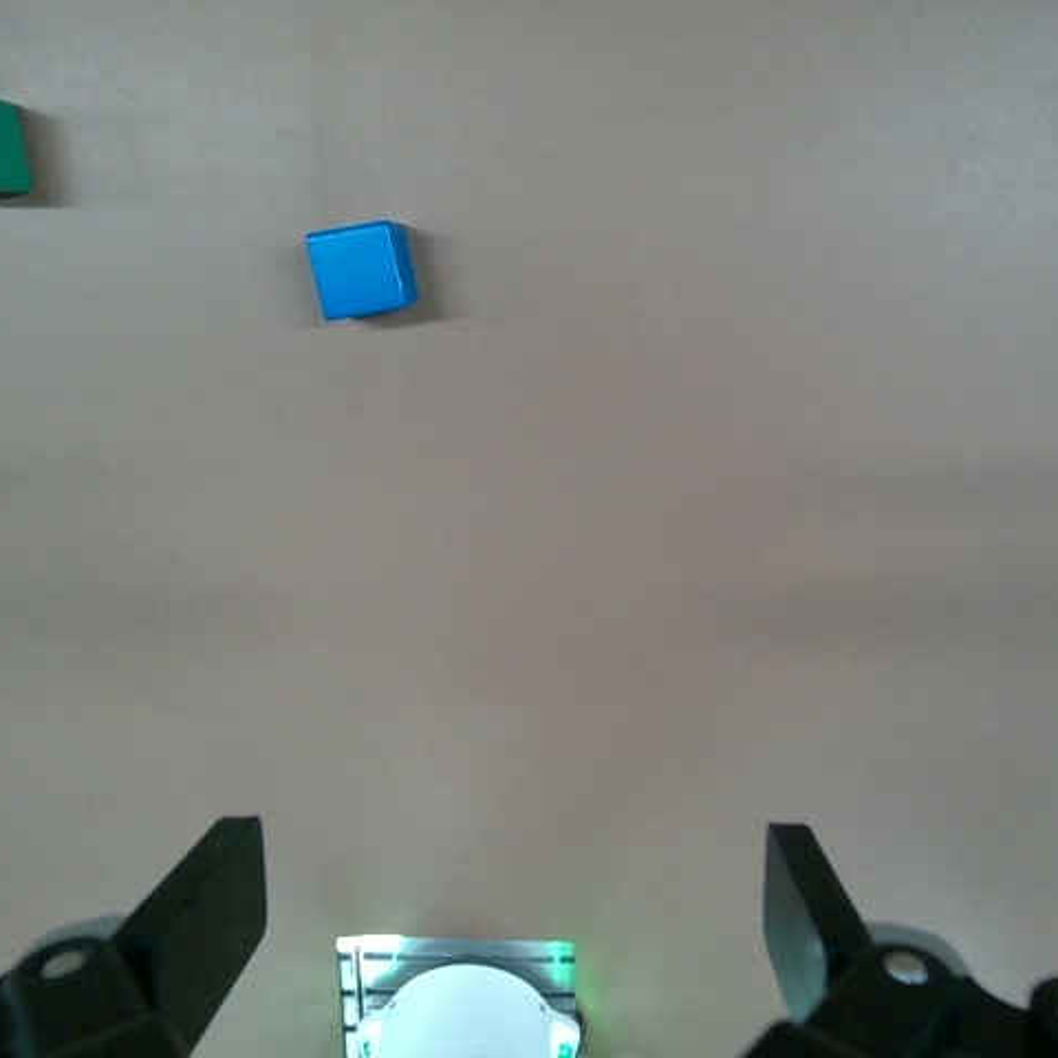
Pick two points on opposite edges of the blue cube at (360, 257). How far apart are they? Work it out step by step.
Actual size ≈ 5.0 cm
Opposite edges: (355, 226), (371, 315)
Size in the image = √((371 - 355)² + (315 - 226)²) = 90 px
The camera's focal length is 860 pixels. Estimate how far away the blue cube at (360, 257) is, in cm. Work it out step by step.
Distance = focal length × actual size / size in the image = 860 × 5.0 / 90 = 47.8 cm
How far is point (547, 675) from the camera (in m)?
0.626
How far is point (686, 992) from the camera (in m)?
0.722
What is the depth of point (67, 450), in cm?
57.1
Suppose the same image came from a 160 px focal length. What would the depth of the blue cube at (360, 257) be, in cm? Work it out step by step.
Distance = focal length × actual size / size in the image = 160 × 5.0 / 90 = 8.9 cm
